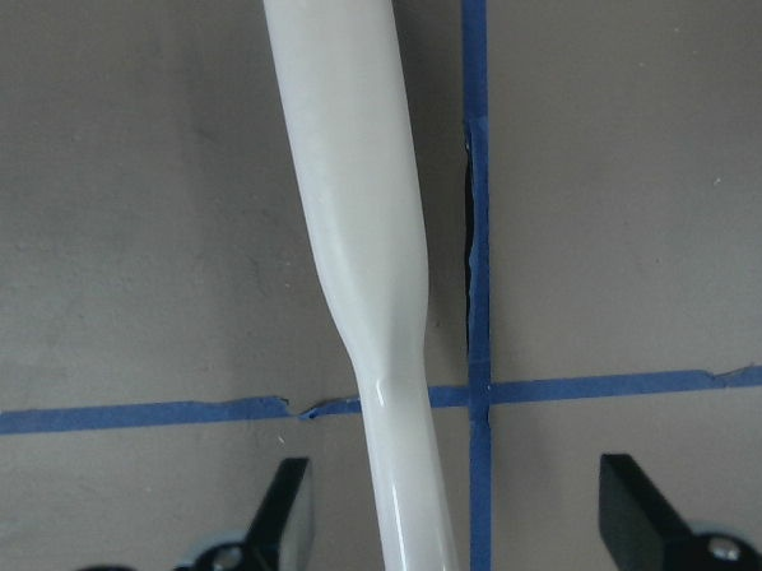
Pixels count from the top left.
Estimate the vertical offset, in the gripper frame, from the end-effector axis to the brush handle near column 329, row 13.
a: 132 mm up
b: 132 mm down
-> a
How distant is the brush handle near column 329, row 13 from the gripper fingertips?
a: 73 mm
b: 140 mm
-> b
